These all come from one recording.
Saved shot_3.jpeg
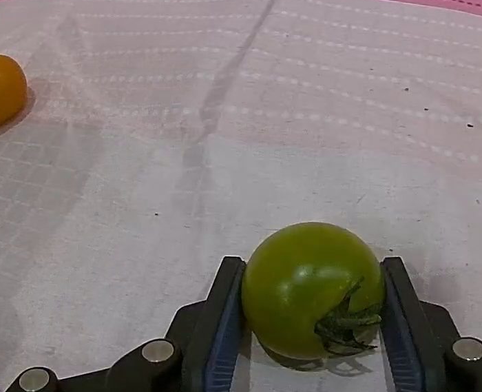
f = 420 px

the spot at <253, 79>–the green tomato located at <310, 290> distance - 0.114m
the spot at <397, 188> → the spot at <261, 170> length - 0.049m
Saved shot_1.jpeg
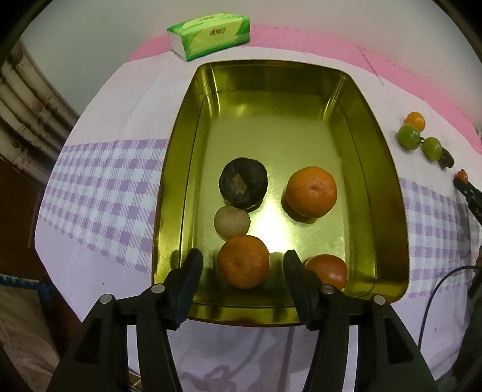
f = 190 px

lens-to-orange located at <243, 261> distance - 0.114m
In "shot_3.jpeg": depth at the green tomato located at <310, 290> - 0.097m
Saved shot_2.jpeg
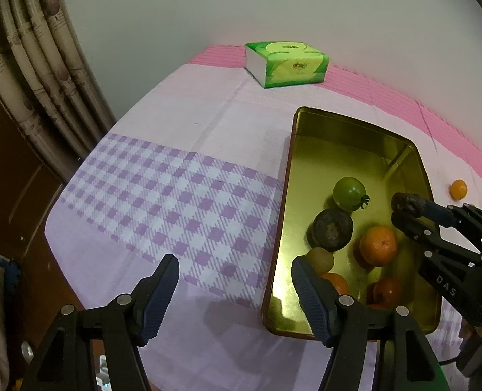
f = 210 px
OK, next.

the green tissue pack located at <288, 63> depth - 0.295m
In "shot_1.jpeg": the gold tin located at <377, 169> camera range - 0.133m
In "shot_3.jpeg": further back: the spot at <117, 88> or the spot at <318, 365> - the spot at <117, 88>
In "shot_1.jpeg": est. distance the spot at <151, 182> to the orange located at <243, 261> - 0.120m
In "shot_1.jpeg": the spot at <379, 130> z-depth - 0.122m
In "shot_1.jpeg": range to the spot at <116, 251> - 0.149m
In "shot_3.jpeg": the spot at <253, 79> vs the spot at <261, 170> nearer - the spot at <261, 170>
